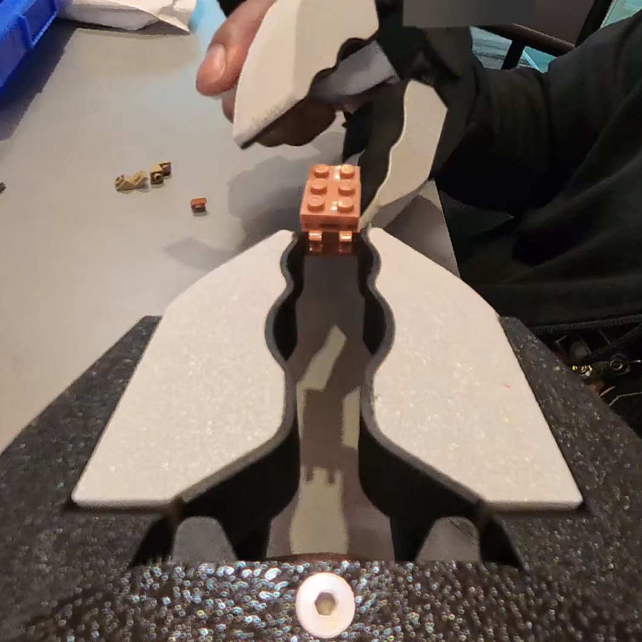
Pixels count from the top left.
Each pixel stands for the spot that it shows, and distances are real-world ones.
### For the log: distance between the spot at (91,488) and the spot at (554,365)?
7.4 cm

### Does the spot at (554,365) lie beyond 13 cm of the camera? (Y/N)
N

### What is the true 3D distance from the spot at (318,189) to the spot at (54,248)?
17.1 cm

